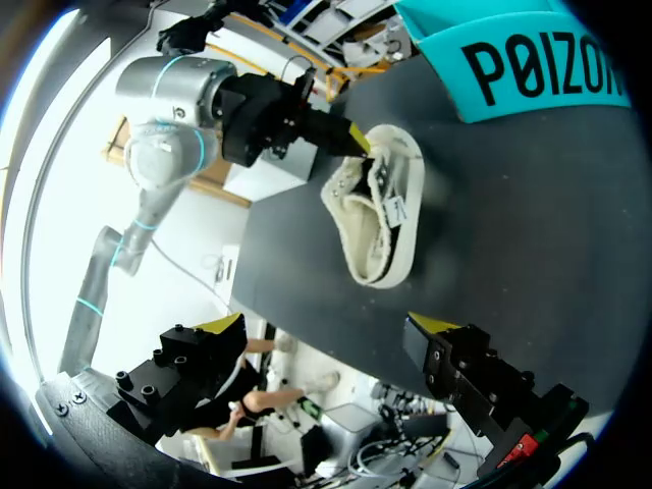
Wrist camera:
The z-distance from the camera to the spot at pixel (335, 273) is 15 inches.
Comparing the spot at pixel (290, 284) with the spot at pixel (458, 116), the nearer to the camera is the spot at pixel (458, 116).
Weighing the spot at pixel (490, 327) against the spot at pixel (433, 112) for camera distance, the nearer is the spot at pixel (490, 327).
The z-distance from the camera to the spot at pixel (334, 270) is 15 inches.
